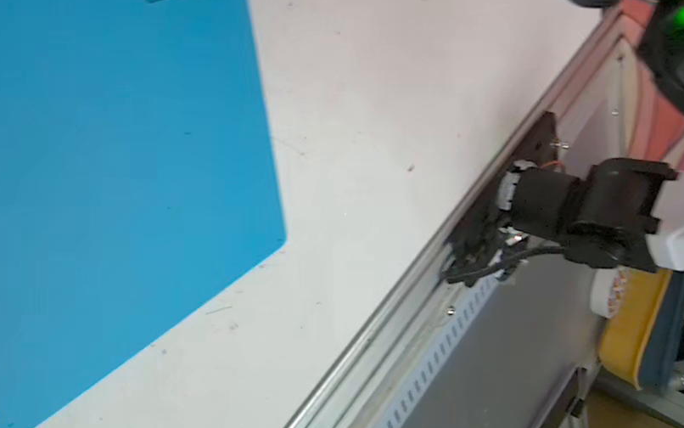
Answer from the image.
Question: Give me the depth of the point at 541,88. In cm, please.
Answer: Looks like 59.6 cm.

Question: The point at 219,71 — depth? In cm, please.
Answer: Estimated at 29.4 cm.

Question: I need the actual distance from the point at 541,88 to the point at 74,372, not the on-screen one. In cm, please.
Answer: About 50.7 cm.

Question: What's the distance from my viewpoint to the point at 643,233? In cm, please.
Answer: It's roughly 46.7 cm from the lens.

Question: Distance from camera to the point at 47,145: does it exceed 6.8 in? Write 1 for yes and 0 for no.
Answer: 1

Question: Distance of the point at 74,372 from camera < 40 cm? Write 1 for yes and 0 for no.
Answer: 1

